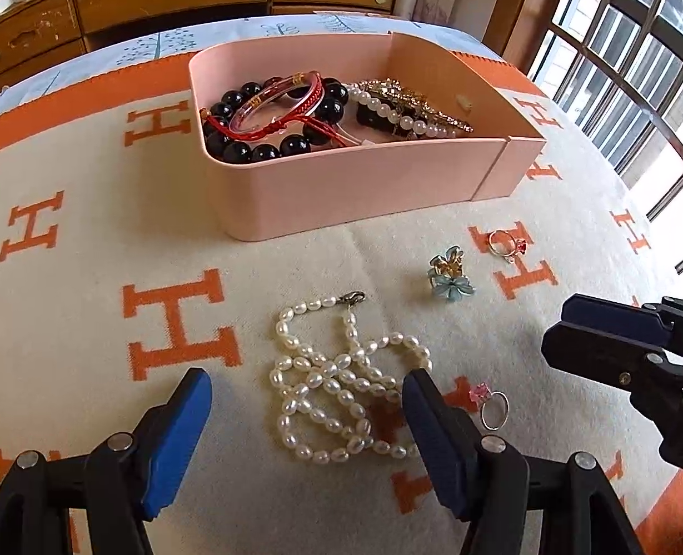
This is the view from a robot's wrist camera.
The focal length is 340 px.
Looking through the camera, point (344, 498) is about 10.5 centimetres away.
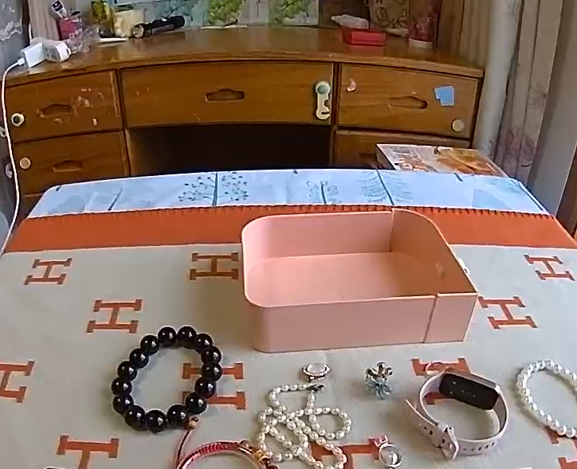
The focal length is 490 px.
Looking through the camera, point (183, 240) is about 50.3 centimetres away.
